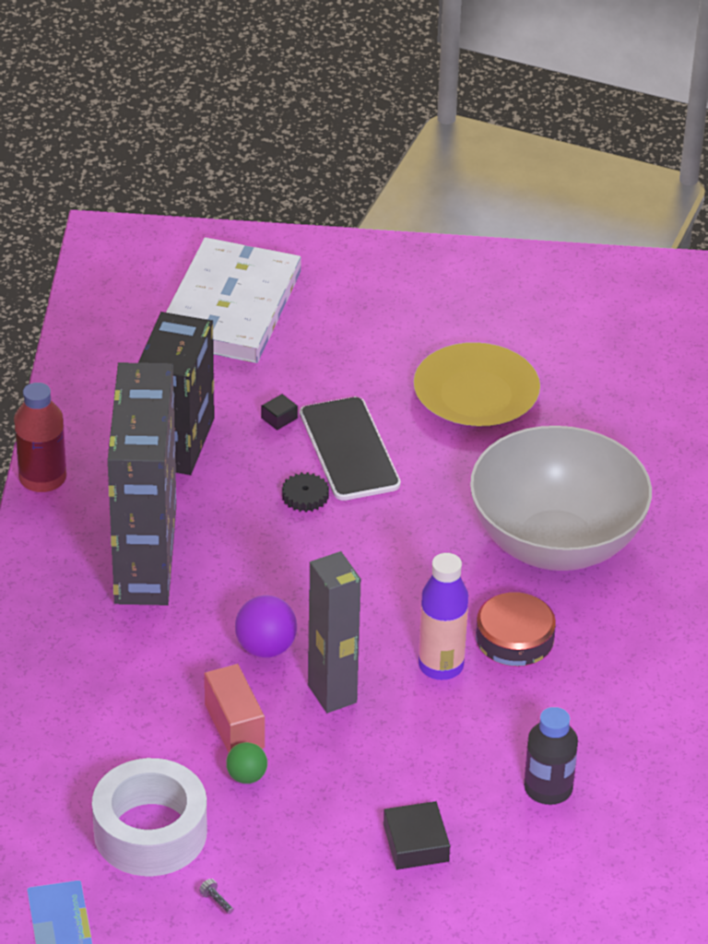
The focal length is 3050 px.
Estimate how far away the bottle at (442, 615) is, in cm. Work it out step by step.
True size ≈ 4.8 cm
Edge pixels: (420, 615), (466, 617)
Apparent size = √((466 − 420)² + (617 − 615)²) = 46 px
Depth = focal length × true size ÷ apparent size = 3050 × 4.8 ÷ 46 = 318.3 cm
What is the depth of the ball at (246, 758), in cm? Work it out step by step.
True size ≈ 4.2 cm
Edge pixels: (246, 742), (246, 784)
Apparent size = 784 − 742 = 42 px
Depth = focal length × true size ÷ apparent size = 3050 × 4.2 ÷ 42 = 305.0 cm
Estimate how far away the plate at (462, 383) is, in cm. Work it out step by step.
True size ≈ 14.7 cm
Edge pixels: (414, 383), (539, 383)
Apparent size = 539 − 414 = 125 px
Depth = focal length × true size ÷ apparent size = 3050 × 14.7 ÷ 125 = 358.7 cm
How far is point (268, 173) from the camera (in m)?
5.221
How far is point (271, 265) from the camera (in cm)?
370.9
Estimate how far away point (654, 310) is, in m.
3.699
